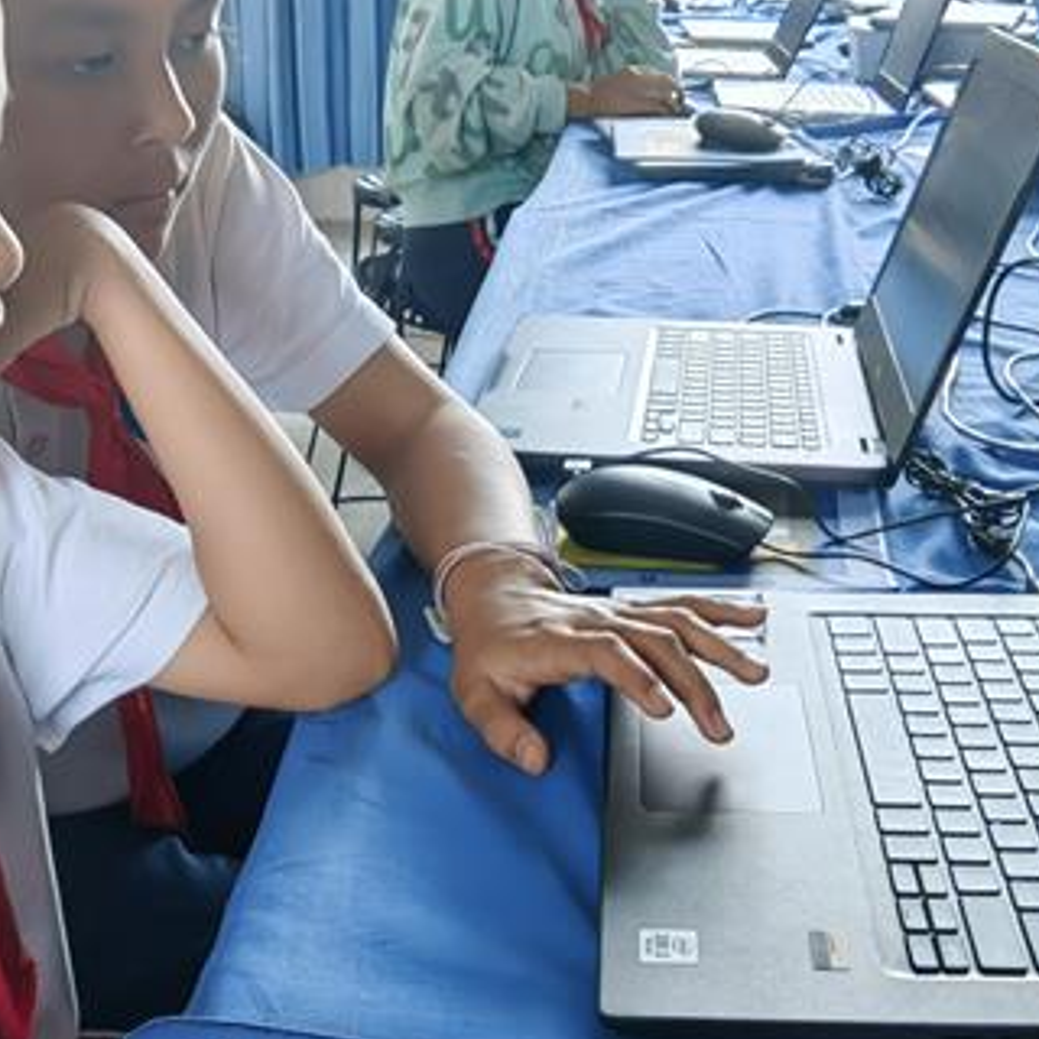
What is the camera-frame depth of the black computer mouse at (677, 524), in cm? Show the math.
Edges: (556, 501), (772, 527)
Actual span parallel to the image plane: about 13.2 cm
Apparent span = sqrt((772 - 556)^2 + (527 - 501)^2) = 218 px
Focal length: about 1570 px
Depth = focal length * actual span / apparent span = 1570 * 13.2 / 218 = 95.1 cm
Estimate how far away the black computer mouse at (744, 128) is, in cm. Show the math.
Edges: (694, 128), (785, 135)
Actual span parallel to the image plane: about 12.7 cm
Apparent span = sqrt((785 - 694)^2 + (135 - 128)^2) = 91 px
Depth = focal length * actual span / apparent span = 1570 * 12.7 / 91 = 219.1 cm
